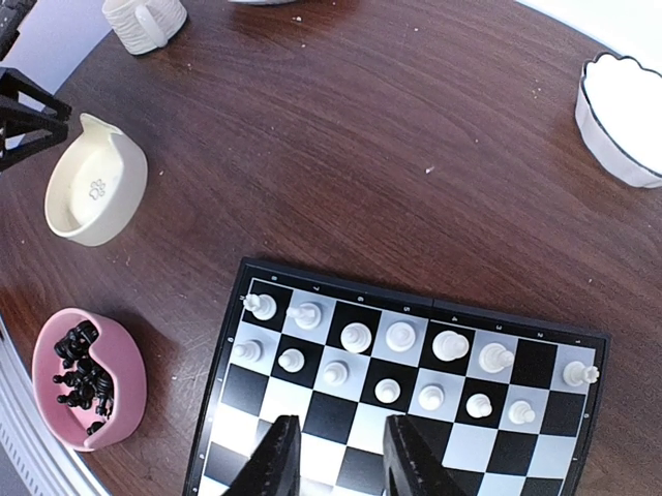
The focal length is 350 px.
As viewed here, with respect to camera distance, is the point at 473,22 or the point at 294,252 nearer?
the point at 294,252

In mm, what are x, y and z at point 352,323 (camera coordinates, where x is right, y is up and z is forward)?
(11, -52, 229)

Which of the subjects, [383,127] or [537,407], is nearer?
[537,407]

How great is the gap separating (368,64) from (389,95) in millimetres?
47

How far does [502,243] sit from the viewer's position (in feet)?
0.803

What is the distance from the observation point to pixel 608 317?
0.213m

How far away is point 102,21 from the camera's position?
1.410ft

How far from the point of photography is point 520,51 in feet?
0.973

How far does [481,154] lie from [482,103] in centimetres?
5.6

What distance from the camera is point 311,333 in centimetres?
23.1

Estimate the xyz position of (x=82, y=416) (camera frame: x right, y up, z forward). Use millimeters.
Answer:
(-240, -162, 243)

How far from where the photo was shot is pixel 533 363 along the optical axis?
201 millimetres

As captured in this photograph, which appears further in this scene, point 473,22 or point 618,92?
point 473,22

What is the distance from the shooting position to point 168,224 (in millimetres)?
295

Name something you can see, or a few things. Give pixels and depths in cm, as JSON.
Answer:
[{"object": "pink bowl", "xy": [122, 384], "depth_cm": 22.1}, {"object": "board", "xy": [342, 282], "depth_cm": 23.9}]

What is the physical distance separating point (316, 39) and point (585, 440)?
0.442m

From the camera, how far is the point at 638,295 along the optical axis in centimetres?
21.2

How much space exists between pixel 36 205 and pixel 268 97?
344mm
